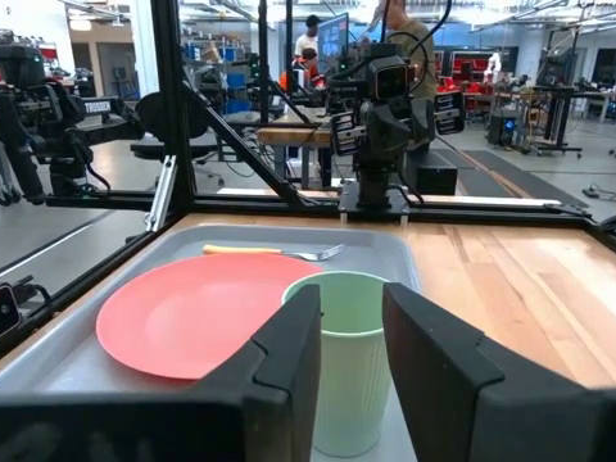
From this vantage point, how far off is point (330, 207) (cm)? 75.4
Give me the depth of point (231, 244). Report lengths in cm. 65.1
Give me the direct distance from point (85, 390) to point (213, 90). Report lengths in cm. 287.5
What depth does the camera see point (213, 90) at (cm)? 294.8
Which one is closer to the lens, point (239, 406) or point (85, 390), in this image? point (239, 406)
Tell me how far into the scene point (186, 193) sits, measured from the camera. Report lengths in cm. 80.1
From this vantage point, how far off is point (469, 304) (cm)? 46.8
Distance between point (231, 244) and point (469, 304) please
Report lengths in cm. 35.8
